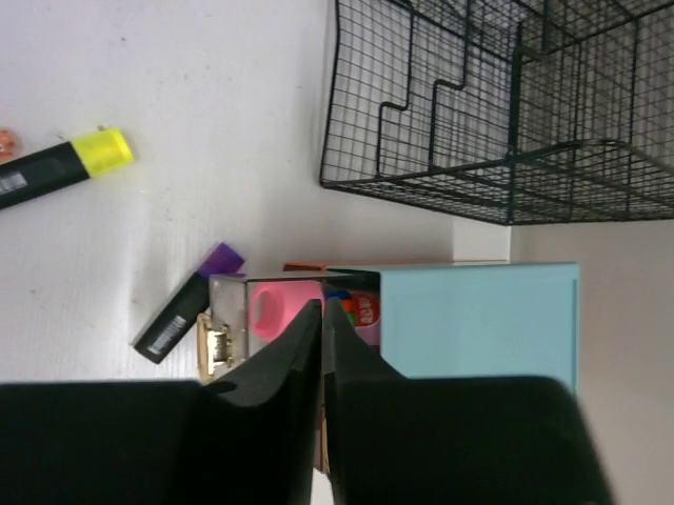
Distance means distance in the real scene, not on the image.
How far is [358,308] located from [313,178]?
16.6 centimetres

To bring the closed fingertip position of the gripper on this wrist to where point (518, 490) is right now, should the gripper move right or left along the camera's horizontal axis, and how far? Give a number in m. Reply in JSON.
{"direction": "right", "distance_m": 0.018}

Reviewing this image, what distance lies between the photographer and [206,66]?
1.120 ft

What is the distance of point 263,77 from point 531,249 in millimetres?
405

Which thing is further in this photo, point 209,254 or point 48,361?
point 209,254

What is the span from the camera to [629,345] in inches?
17.90

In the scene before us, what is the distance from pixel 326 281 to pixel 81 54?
23.9 cm

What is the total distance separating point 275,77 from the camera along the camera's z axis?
0.374 m

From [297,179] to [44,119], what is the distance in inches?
7.70

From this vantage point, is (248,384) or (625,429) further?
(625,429)

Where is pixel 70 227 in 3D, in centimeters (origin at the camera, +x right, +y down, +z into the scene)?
(-19.0, -2.0, 29.1)

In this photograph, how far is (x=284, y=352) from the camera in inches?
3.76

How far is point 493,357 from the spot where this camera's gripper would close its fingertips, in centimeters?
21.5

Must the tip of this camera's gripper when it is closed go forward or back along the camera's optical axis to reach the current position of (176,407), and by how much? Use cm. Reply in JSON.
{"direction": "back", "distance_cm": 11.6}

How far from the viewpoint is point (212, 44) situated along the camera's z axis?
0.343 m

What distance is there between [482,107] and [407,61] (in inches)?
5.09

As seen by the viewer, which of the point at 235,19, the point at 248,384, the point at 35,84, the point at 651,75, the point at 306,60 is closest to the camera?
the point at 248,384

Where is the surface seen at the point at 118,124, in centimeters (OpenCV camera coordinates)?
(-16.4, -9.7, 30.7)

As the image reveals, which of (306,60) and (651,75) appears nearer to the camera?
(306,60)

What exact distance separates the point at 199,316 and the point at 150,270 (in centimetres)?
5.1

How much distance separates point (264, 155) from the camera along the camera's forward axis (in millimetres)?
370

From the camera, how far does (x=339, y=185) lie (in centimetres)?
39.4

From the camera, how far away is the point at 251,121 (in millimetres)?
362

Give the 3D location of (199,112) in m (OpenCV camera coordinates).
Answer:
(-0.114, -0.118, 0.339)

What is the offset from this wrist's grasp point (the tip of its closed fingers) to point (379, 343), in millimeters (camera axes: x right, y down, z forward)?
(30, 36, 110)

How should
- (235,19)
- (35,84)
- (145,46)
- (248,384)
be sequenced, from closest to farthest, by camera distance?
(248,384)
(35,84)
(145,46)
(235,19)

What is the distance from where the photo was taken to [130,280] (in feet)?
1.026
